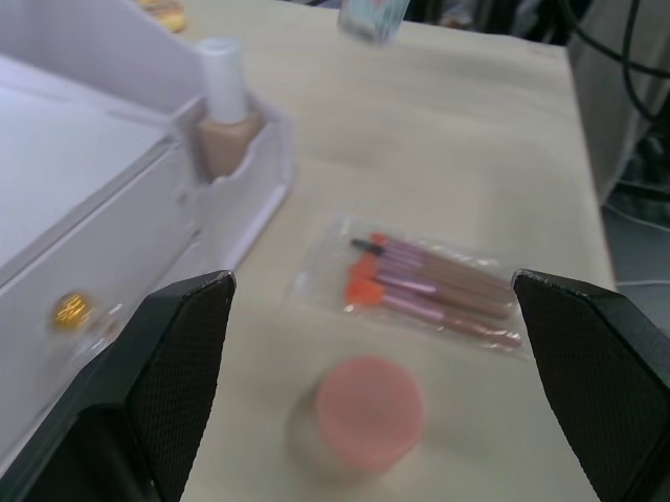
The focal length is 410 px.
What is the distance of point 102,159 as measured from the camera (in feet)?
0.526

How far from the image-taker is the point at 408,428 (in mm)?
199

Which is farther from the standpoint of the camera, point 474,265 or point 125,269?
point 474,265

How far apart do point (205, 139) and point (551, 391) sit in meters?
0.237

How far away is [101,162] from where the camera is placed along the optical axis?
15.9 centimetres

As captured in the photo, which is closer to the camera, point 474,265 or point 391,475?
point 391,475

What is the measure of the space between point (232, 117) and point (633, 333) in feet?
0.797

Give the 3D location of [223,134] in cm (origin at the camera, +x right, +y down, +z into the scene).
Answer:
(-7.0, -7.2, 26.0)

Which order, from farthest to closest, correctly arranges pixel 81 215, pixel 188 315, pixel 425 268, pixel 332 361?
1. pixel 425 268
2. pixel 332 361
3. pixel 81 215
4. pixel 188 315

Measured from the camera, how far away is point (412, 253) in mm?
295

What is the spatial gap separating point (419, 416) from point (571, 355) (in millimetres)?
141

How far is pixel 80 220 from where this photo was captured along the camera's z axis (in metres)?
0.137

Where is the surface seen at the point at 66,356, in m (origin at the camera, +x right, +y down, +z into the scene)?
(-0.093, 0.037, 0.142)

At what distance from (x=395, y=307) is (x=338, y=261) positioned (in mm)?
54

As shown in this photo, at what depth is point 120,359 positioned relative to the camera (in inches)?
2.41

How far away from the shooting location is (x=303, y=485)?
188mm

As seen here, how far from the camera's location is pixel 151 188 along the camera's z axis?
162 mm

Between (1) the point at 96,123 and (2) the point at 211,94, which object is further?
(2) the point at 211,94

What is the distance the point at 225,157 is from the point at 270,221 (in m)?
0.067

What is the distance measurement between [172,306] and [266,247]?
22.9cm

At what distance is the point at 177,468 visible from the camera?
0.068 meters

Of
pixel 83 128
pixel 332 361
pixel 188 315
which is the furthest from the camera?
pixel 332 361

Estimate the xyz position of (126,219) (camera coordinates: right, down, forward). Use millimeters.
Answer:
(-77, -11, 153)
